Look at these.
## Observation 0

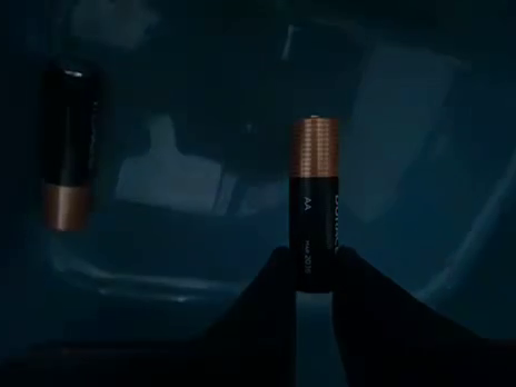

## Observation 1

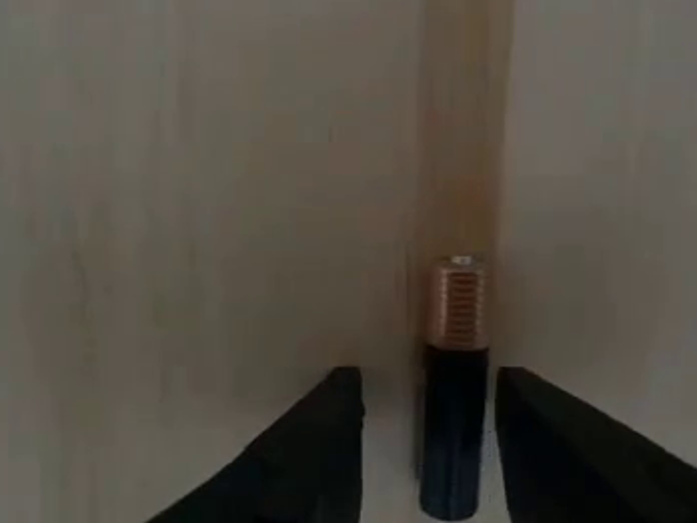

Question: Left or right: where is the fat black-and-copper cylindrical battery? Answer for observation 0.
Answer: left

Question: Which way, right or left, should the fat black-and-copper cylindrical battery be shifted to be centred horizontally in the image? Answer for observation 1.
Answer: left

